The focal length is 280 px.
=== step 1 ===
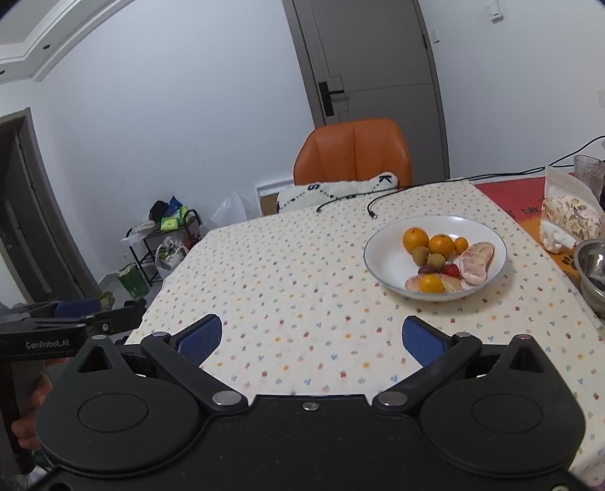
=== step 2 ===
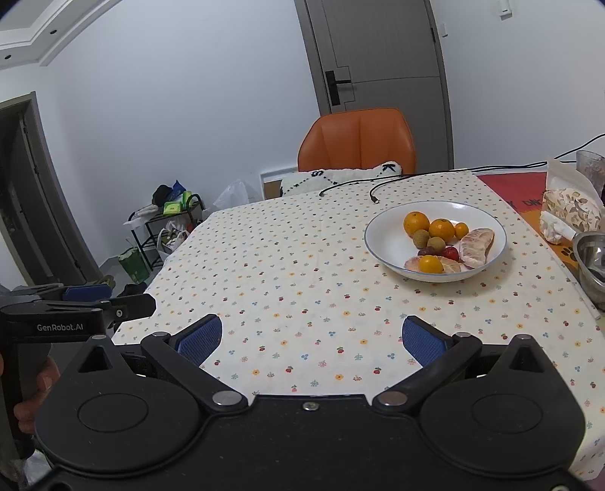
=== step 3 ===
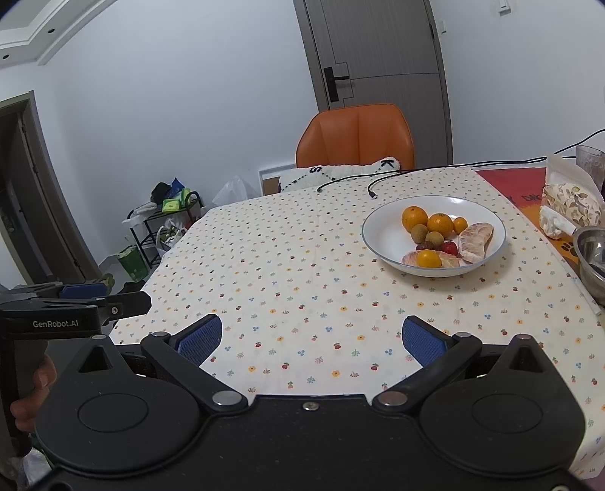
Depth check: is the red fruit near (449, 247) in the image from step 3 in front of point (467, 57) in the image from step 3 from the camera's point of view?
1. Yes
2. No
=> 1
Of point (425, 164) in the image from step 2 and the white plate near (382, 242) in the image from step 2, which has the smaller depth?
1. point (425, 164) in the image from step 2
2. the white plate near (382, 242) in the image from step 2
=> 2
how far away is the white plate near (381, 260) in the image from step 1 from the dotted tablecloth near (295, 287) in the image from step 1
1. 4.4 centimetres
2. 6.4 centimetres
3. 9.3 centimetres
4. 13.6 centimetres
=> 4
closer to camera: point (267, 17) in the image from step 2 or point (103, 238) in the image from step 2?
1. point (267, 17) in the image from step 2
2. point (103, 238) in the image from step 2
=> 1
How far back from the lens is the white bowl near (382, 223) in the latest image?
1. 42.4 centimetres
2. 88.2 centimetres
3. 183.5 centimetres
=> 1
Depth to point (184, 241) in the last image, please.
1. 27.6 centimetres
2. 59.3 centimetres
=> 2
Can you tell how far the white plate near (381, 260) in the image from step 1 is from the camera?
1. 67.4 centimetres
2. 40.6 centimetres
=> 2
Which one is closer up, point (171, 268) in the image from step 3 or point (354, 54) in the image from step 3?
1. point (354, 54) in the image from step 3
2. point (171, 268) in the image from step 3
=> 2
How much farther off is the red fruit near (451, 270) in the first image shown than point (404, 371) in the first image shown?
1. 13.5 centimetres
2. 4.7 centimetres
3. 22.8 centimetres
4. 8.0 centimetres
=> 4
